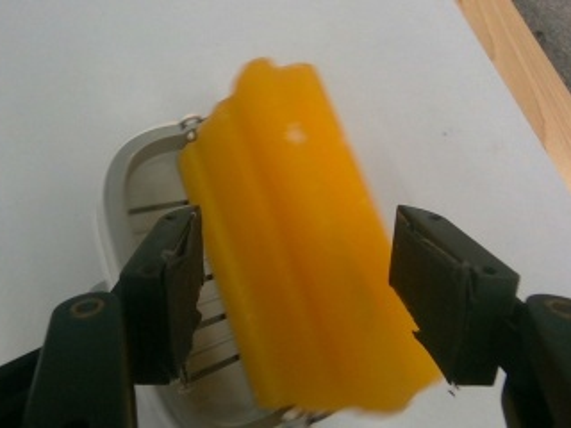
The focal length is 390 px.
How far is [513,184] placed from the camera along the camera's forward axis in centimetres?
22.9

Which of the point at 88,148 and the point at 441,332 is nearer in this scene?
the point at 441,332

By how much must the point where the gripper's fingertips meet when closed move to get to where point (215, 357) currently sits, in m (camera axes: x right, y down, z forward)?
(-0.030, 0.049, 0.037)

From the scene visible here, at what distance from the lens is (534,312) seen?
2.58 inches

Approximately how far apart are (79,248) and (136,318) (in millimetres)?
135

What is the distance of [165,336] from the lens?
7.1cm

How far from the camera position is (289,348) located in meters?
0.133

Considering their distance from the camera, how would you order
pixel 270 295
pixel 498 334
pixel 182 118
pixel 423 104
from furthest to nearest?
pixel 423 104 > pixel 182 118 > pixel 270 295 > pixel 498 334

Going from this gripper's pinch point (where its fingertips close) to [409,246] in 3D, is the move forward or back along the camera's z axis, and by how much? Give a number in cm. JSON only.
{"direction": "back", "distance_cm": 2.1}

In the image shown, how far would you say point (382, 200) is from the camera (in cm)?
21.4

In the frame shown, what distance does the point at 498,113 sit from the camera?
240 millimetres

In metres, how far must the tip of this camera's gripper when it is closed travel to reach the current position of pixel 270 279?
0.031

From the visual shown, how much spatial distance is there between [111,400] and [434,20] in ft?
0.908

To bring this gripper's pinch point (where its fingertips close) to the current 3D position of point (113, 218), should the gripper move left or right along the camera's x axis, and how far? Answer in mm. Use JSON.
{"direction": "left", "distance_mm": 63}

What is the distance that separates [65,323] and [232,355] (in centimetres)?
9.9

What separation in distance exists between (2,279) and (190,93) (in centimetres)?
13.2

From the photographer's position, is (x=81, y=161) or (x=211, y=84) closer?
(x=81, y=161)

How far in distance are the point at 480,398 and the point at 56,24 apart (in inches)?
11.83

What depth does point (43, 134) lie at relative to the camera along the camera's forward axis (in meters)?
0.194

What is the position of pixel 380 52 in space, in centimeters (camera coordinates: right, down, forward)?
(5.8, -9.8, 23.8)

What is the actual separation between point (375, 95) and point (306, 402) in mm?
172

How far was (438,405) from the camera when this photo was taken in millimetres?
191

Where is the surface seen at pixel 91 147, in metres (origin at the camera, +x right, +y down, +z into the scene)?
(-0.101, -0.035, 0.196)

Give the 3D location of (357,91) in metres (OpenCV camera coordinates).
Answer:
(0.042, -0.071, 0.229)

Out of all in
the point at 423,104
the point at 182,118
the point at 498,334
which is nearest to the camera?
the point at 498,334

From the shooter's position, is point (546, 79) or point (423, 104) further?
point (546, 79)

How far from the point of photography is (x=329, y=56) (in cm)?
23.2
